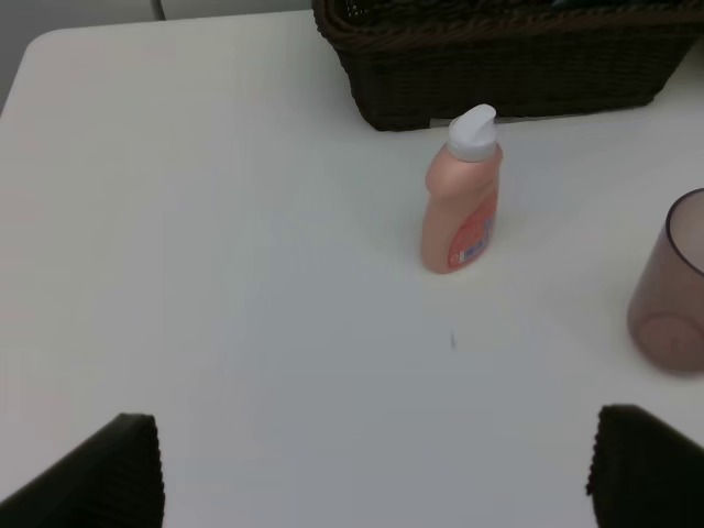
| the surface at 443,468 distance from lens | 37.1 cm |
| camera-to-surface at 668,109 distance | 55.9 cm |
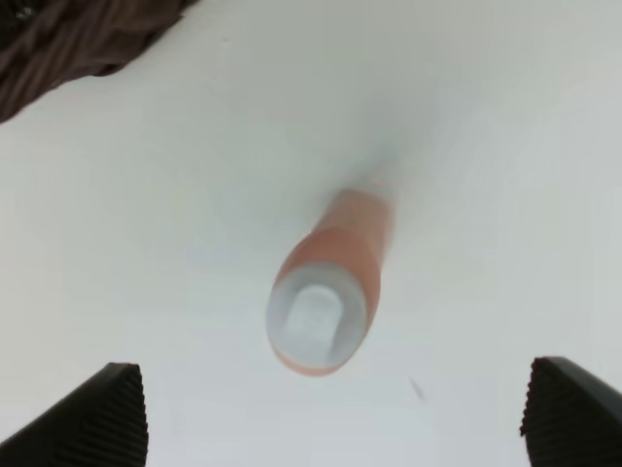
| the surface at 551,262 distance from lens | 23.3 cm |
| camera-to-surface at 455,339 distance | 24.5 cm |
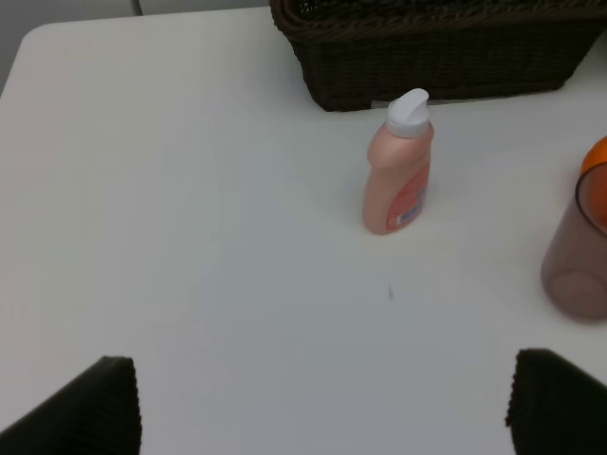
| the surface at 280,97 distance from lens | 59.4 cm |
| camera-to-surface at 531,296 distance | 43.3 cm |
